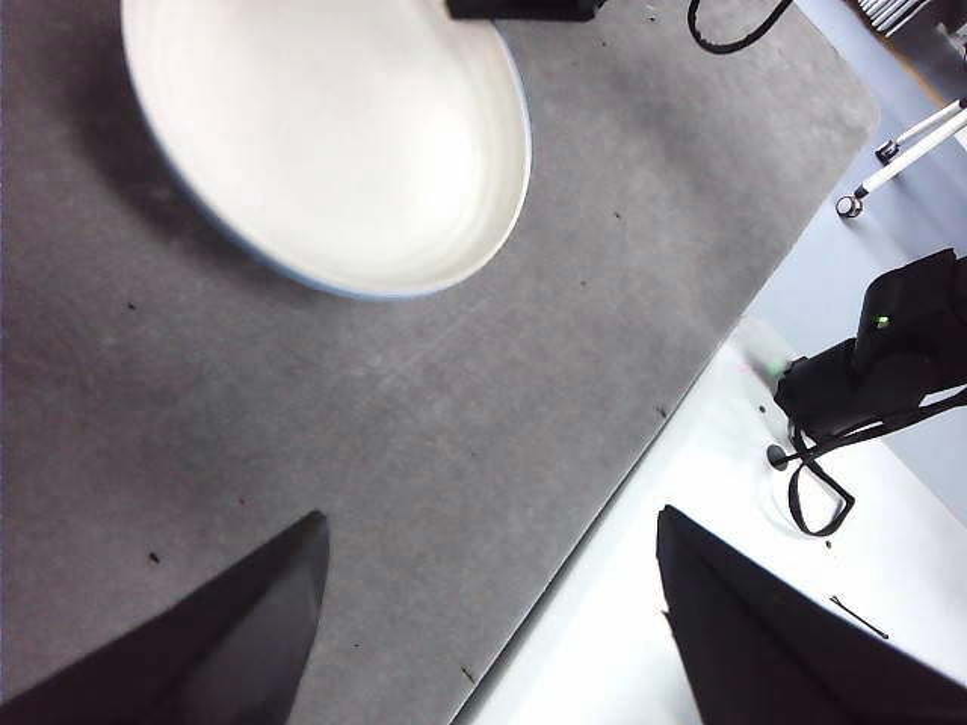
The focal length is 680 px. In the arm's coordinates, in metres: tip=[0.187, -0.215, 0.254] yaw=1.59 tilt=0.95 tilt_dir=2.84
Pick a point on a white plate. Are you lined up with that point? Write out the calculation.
White plate: at (327, 138)
Spot straight below the gripper: (288, 666)
Error right in the picture ≈ -0.024 m (as if seen from straight overhead; perspective puts the point's pixel right of the landing spot)
Error up in the picture ≈ 0.290 m
Picture right, in the arm's axes = (cos(yaw), sin(yaw)) = (cos(1.59), sin(1.59)) = (-0.019, 1.000)
Picture up, in the arm's axes = (-sin(yaw), cos(yaw)) = (-1.000, -0.019)
Move = error right · picture right + error up · picture up = -0.024 · (-0.019, 1.000) + 0.290 · (-1.000, -0.019) = (-0.290, -0.030) m
Goal = tip + move = (0.187, -0.215) + (-0.290, -0.030) = (-0.103, -0.245) m
Distance to move = √((-0.290)² + (-0.030)²) = 0.292 m
Lined up (within 0.02 m)? 0.292 ≥ 0.02, so no
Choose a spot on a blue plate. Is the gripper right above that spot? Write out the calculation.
Blue plate: at (360, 292)
Spot straight below the gripper: (288, 666)
Error right in the picture ≈ 0.004 m
Error up in the picture ≈ 0.178 m
Picture right, in the arm's axes = (cos(yaw), sin(yaw)) = (cos(1.59), sin(1.59)) = (-0.019, 1.000)
Picture up, in the arm's axes = (-sin(yaw), cos(yaw)) = (-1.000, -0.019)
Move = error right · picture right + error up · picture up = 0.004 · (-0.019, 1.000) + 0.178 · (-1.000, -0.019) = (-0.178, 0.001) m
Goal = tip + move = (0.187, -0.215) + (-0.178, 0.001) = (0.009, -0.214) m
Distance to move = √((-0.178)² + 0.001²) = 0.178 m
Lined up (within 0.02 m)? 0.178 ≥ 0.02, so no
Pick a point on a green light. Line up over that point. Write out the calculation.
Green light: at (883, 322)
Spot straight below the gripper: (288, 666)
Error right in the picture ≈ 0.352 m
Error up in the picture ≈ 0.222 m
Picture right, in the arm's axes = (cos(yaw), sin(yaw)) = (cos(1.59), sin(1.59)) = (-0.019, 1.000)
Picture up, in the arm's axes = (-sin(yaw), cos(yaw)) = (-1.000, -0.019)
Move = error right · picture right + error up · picture up = 0.352 · (-0.019, 1.000) + 0.222 · (-1.000, -0.019) = (-0.229, 0.348) m
Goal = tip + move = (0.187, -0.215) + (-0.229, 0.348) = (-0.042, 0.133) m
Distance to move = √((-0.229)² + 0.348²) = 0.417 m
Lined up before the move (within 0.02 m)? 0.417 ≥ 0.02, so no
